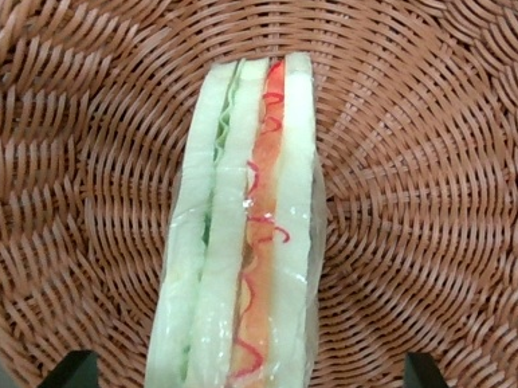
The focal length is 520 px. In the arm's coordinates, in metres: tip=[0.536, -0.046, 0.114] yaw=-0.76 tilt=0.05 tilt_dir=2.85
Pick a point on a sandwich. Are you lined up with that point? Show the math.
Sandwich: at (243, 274)
Going straight down, the gripper lands at: (254, 360)
Error right in the image ~ -0.004 m
Error up in the image ~ 0.025 m
Image right, in the arm's axes = (cos(yaw), sin(yaw)) = (cos(-0.76), sin(-0.76)) = (0.725, -0.689)
Image up, in the arm's axes = (-sin(yaw), cos(yaw)) = (0.689, 0.725)
Move = error right * image right + error up * image up = -0.004 * (0.725, -0.689) + 0.025 * (0.689, 0.725) = (0.014, 0.021) m
Goal = tip + move = (0.536, -0.046) + (0.014, 0.021) = (0.550, -0.025) m
Distance to move = sqrt(0.014**2 + 0.021**2) = 0.025 m
Lined up (within 0.02 m)? 0.025 >= 0.02, so no
